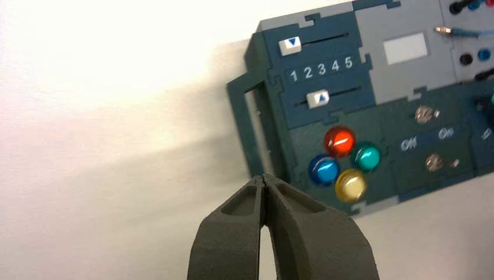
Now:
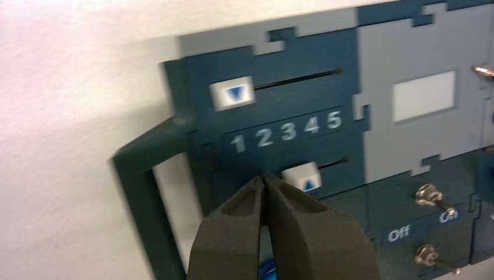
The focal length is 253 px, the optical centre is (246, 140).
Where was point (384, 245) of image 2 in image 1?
[399, 152]
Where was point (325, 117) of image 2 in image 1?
[343, 60]
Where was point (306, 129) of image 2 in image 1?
[332, 67]
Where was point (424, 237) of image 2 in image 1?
[430, 149]
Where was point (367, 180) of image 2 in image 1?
[376, 102]
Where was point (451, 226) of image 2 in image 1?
[450, 142]
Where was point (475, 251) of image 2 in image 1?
[477, 166]
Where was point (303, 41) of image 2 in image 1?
[324, 19]
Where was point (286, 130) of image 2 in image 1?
[321, 68]
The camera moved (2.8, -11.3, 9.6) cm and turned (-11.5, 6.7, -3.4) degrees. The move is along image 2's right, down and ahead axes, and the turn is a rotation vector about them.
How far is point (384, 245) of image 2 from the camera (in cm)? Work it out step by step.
In image 1: (399, 152)
Lens distortion: small
Without the rotation = (399, 152) rotated by (11.5, -6.7, 3.4) degrees = (363, 109)
Disparity in y = 109 − 245 = -136 px
Pixels from centre = 109 − 140 = -31 px
Depth = (focal length × move down − pixels from centre × move ahead) / disparity = (253 × (-11.3) − (-31) × 9.6) / (-136) = (-2858.9 − (-297.6)) / (-136) = -2561.3 / (-136) = 18.8 cm
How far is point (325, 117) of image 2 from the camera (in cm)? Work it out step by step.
In image 1: (343, 60)
Lens distortion: small
Without the rotation = (343, 60) rotated by (11.5, -6.7, 3.4) degrees = (323, 10)
Disparity in y = 10 − 117 = -107 px
Pixels from centre = 10 − 140 = -130 px
Depth = (focal length × move down − pixels from centre × move ahead) / disparity = (253 × (-11.3) − (-130) × 9.6) / (-107) = (-2858.9 − (-1248)) / (-107) = -1610.9 / (-107) = 15.1 cm
